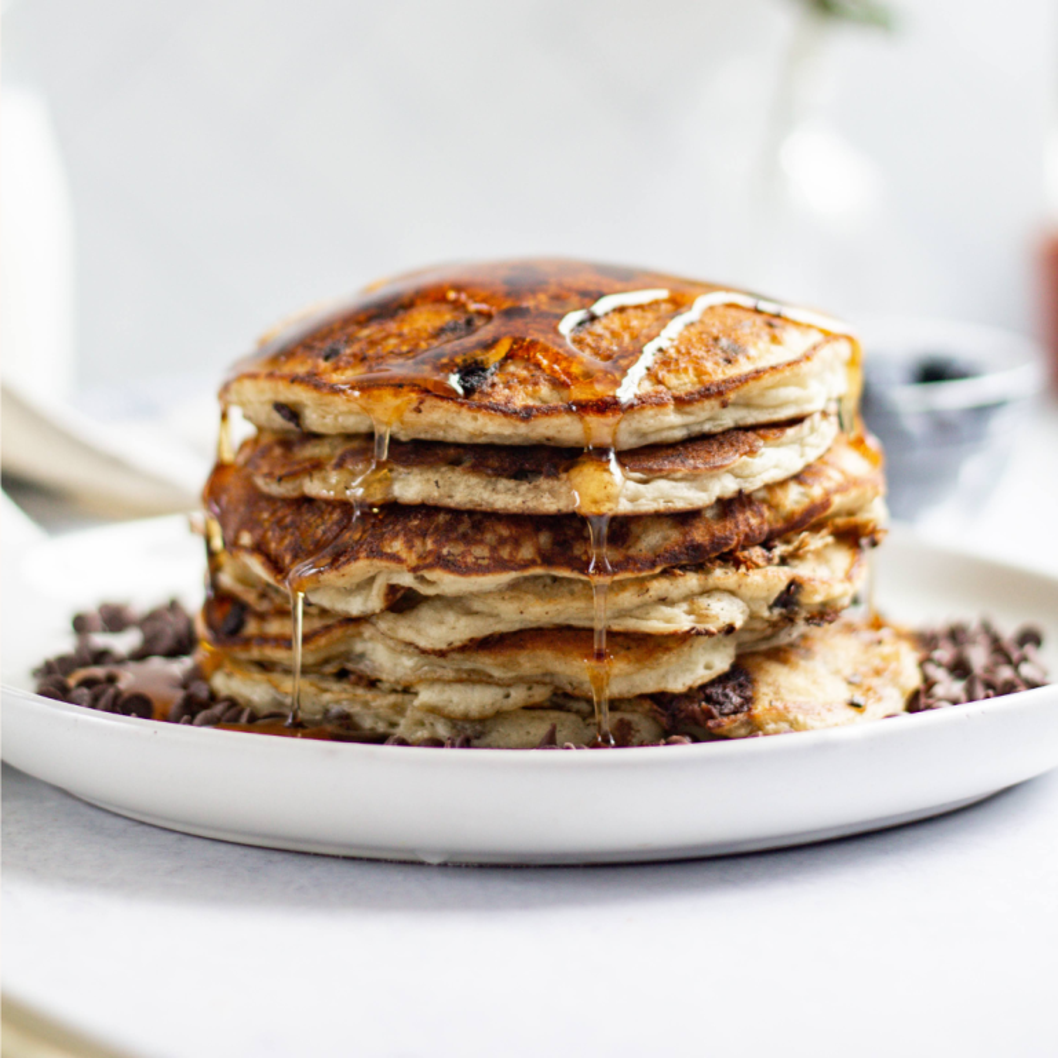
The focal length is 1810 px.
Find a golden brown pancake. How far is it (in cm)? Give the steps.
Location: (712, 707)
Opposite edges: (216, 690), (916, 685)
Apparent size = √((916 − 216)² + (690 − 685)²) = 700 px
True size ≈ 11.5 cm
Depth = focal length × true size / apparent size = 1810 × 11.5 / 700 = 29.7 cm
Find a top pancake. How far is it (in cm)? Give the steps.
Location: (542, 360)
Opposite edges: (239, 365), (850, 354)
Apparent size = √((850 − 239)² + (365 − 354)²) = 611 px
True size ≈ 9.8 cm
Depth = focal length × true size / apparent size = 1810 × 9.8 / 611 = 29.0 cm
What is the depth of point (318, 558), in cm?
29.0
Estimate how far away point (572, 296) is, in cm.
30.1
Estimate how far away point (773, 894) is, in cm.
26.2
